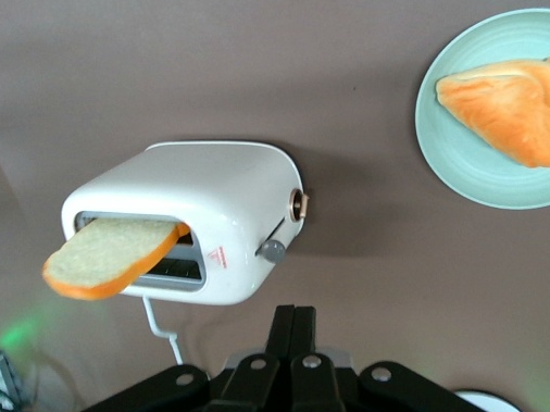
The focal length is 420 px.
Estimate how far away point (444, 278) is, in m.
0.526
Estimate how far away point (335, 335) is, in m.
0.612
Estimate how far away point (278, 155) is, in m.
0.488
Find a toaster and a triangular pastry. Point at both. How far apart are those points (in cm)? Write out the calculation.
Toaster: pixel (239, 197), depth ≈ 39.9 cm
Triangular pastry: pixel (512, 101), depth ≈ 38.4 cm
Difference across the image ≈ 26.9 cm
Depth difference = 39.9 - 38.4 = 1.5 cm
Distance = sqrt(difference across the image^2 + depth difference^2) = sqrt(26.9^2 + 1.5^2) = 26.9 cm
